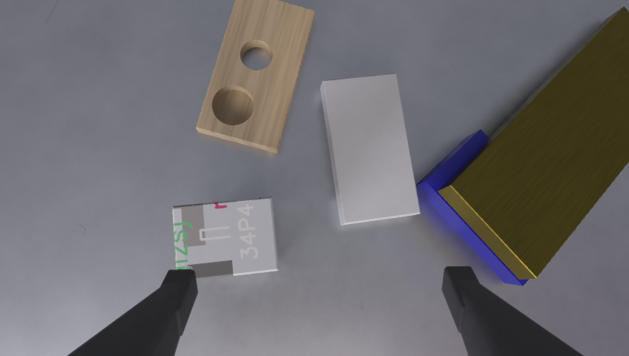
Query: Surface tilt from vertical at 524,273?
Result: 9 degrees.
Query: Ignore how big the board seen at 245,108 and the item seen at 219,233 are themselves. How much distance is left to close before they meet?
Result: 4.3 cm.
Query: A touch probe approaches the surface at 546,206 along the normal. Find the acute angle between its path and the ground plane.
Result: 81 degrees.
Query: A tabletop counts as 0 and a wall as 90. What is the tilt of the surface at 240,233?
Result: 0 degrees.
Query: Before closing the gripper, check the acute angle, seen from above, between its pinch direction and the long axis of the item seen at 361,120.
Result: 83 degrees.
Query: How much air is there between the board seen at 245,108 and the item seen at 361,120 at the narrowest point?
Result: 1.7 cm.
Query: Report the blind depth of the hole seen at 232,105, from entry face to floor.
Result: 0.9 cm.
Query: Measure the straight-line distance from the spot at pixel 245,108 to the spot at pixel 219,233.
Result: 14.4 cm.
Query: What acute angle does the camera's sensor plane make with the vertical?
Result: 80 degrees.
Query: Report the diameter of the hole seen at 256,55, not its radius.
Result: 2.2 cm.
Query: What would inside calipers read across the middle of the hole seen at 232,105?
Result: 2.8 cm.
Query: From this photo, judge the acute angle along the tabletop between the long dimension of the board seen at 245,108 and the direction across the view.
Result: 76 degrees.
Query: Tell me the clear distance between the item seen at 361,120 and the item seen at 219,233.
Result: 4.6 cm.
